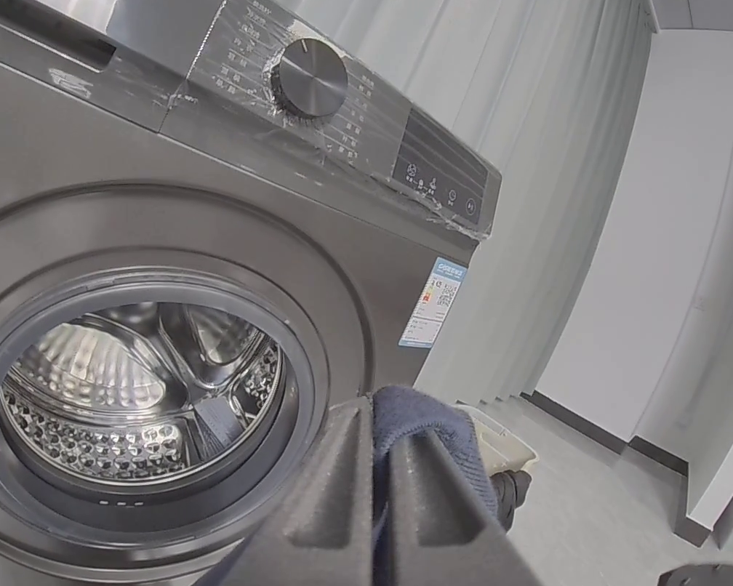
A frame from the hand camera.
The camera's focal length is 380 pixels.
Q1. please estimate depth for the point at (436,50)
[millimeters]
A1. 927 mm

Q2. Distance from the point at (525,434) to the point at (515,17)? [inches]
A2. 77.5 in

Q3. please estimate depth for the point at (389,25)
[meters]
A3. 0.812 m

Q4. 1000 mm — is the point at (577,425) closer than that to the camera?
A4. no

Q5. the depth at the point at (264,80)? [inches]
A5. 9.0 in

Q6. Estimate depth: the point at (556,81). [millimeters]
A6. 1343 mm

